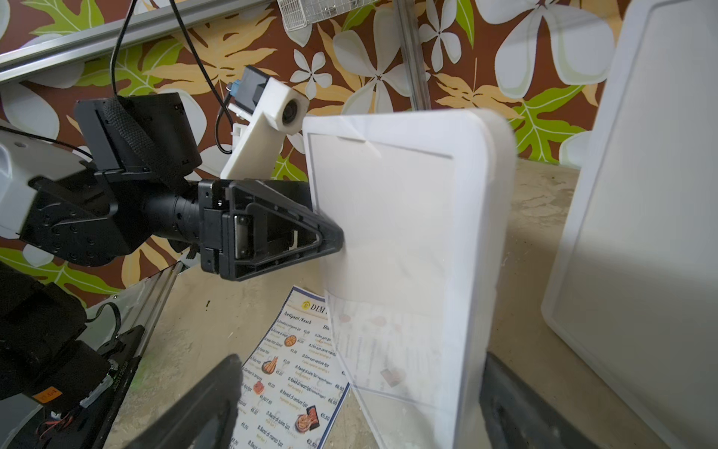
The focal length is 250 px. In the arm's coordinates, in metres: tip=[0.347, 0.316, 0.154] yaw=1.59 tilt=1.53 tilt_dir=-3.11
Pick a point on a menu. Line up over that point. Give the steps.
Menu: pixel (287, 369)
Spot straight below the gripper: below the image
Offset right in the image ≈ -0.127 m
Offset up in the image ≈ 0.111 m
Image right, in the arm's axes = (cos(yaw), sin(yaw)) = (cos(1.59), sin(1.59)) = (-0.019, 1.000)
Image up, in the arm's axes = (-sin(yaw), cos(yaw)) = (-1.000, -0.019)
Move = offset right · image right + offset up · image up = -0.127 · (-0.019, 1.000) + 0.111 · (-1.000, -0.019) = (-0.109, -0.129) m
Target = tip + move = (0.347, 0.316) + (-0.109, -0.129) = (0.238, 0.187) m
Distance to move = √((-0.109)² + (-0.129)²) = 0.169 m
Lined up already (within 0.02 m)? 0.169 ≥ 0.02, so no
